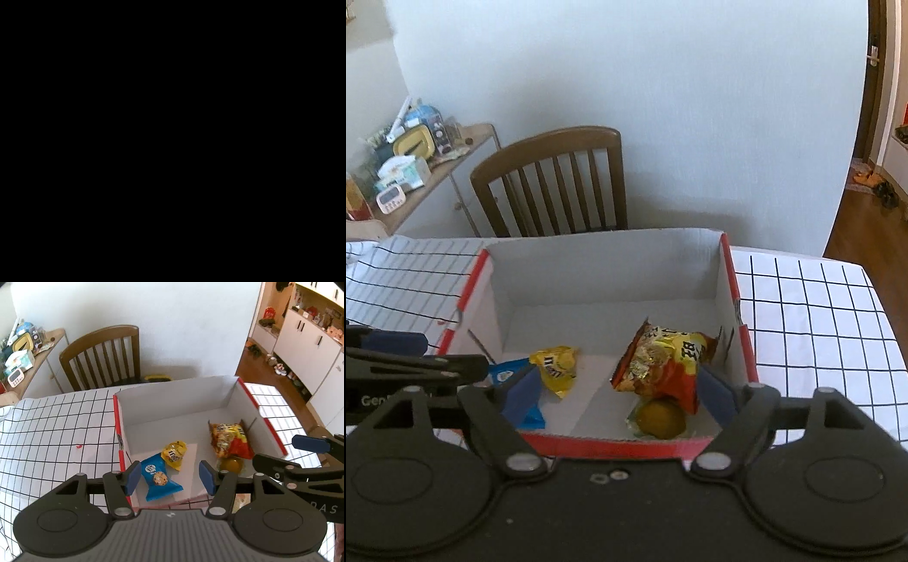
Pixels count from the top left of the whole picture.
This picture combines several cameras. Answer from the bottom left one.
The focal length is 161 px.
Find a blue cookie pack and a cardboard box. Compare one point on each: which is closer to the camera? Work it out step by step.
Blue cookie pack: at (160, 477), depth: about 26.9 cm
Cardboard box: at (172, 403), depth: about 35.3 cm
Compare the depths: 26.9 < 35.3
Answer: blue cookie pack
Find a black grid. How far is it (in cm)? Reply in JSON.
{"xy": [53, 432], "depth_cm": 35.2}
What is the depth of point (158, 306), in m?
0.757
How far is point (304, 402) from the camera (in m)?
1.599
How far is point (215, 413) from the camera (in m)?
0.408
